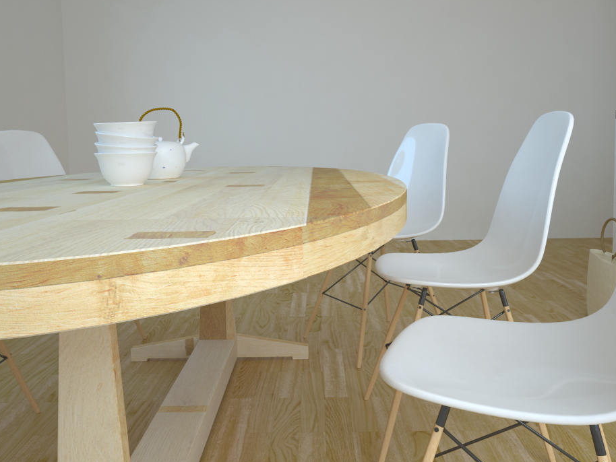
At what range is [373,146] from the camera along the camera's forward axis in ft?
16.0

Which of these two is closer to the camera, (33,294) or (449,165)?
(33,294)

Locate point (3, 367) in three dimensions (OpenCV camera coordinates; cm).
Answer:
(-115, 51, 229)

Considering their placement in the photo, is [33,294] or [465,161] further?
[465,161]

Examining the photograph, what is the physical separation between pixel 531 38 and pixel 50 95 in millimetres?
3841

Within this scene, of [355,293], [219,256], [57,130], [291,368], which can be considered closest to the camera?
[219,256]

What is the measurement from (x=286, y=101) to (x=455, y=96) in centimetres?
139

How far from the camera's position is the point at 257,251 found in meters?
0.67

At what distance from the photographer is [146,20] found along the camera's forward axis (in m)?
4.74

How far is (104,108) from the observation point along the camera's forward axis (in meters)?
4.86

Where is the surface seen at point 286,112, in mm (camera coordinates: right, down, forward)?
(-174, -971, 4842)

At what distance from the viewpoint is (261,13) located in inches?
186

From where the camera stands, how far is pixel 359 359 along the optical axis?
7.28 feet

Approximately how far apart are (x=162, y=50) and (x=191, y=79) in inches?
13.2

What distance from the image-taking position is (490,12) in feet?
15.4

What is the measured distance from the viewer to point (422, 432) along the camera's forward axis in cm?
173

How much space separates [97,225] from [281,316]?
2.18m

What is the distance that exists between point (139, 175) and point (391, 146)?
3.64m

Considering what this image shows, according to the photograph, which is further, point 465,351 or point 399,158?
point 399,158

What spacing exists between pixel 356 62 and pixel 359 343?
3116 mm

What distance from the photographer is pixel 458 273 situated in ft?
5.62

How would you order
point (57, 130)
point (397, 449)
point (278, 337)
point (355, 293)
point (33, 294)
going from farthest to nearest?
point (57, 130)
point (355, 293)
point (278, 337)
point (397, 449)
point (33, 294)

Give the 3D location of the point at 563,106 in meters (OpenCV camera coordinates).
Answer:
(2.09, -1.01, 4.81)
